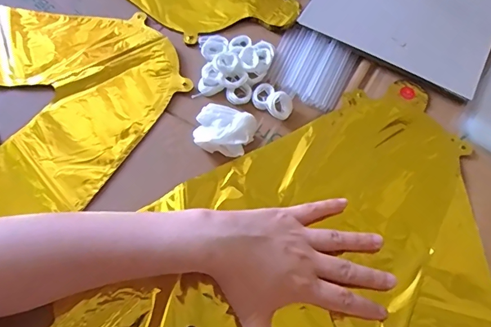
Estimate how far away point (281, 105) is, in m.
0.415
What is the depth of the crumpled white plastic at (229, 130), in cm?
40.4
